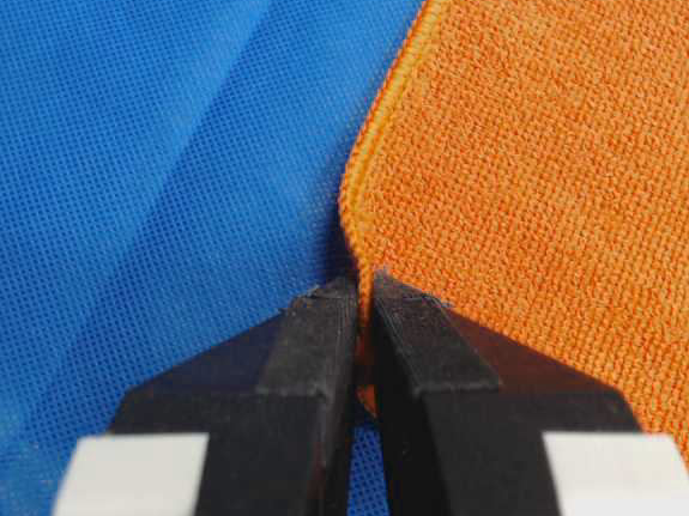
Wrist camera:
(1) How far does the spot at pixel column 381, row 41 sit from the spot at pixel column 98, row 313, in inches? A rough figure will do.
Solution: about 3 inches
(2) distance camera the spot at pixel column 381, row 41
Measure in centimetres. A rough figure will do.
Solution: about 17 centimetres
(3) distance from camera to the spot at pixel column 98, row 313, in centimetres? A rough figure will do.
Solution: about 15 centimetres
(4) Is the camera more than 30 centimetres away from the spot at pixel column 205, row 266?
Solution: no
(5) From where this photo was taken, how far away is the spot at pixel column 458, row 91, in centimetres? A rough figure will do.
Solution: about 18 centimetres
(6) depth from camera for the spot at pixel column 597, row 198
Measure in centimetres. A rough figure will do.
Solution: about 17 centimetres
